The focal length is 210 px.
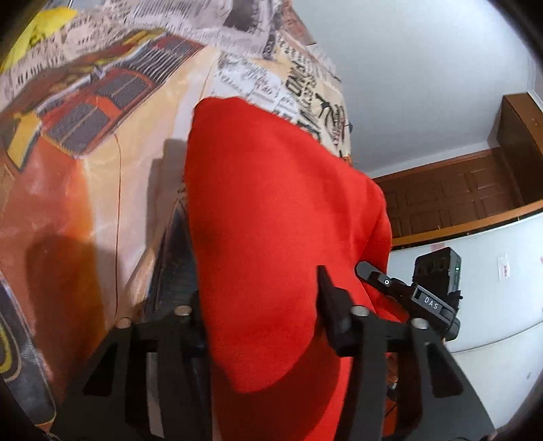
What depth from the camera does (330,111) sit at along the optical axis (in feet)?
1.34

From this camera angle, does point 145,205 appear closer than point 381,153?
Yes

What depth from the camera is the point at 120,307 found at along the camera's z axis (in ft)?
0.31

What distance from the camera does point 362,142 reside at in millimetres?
1705

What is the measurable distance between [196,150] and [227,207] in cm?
3.6

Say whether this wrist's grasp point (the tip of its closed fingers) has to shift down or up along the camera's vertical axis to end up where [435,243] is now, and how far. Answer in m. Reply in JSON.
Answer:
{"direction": "down", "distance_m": 0.113}

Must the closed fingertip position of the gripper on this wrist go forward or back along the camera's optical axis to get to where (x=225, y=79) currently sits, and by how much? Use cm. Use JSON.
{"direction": "forward", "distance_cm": 7.6}

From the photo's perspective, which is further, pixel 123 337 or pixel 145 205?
pixel 145 205

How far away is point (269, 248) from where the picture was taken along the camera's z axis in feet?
0.28

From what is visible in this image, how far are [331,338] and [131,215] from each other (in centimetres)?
13.5

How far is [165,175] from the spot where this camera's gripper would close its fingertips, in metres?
0.11

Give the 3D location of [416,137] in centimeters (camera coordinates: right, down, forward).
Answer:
(134.1, -75.1, 148.9)

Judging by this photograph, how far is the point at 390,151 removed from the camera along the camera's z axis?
5.666 feet

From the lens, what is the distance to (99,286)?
9.0 cm

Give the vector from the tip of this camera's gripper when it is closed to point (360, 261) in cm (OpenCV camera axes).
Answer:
(9.5, 1.1, 7.6)

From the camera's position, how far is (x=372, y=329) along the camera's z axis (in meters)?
0.06

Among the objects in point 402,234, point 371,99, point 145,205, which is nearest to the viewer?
point 145,205

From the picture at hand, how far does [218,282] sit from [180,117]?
16.5 cm

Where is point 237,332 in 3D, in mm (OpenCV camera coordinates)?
(-13, 43, 70)

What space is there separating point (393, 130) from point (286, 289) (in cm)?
193.5

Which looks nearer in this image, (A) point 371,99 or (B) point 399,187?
(A) point 371,99

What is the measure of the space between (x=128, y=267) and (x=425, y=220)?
2091 millimetres

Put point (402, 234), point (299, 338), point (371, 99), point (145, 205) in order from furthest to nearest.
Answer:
point (402, 234), point (371, 99), point (145, 205), point (299, 338)

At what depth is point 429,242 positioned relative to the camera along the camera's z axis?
1003 mm

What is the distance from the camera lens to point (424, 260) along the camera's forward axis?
24.7 cm

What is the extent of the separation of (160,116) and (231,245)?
6.00 inches

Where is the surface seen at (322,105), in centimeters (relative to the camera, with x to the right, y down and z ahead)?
(10.9, -24.1, 38.9)
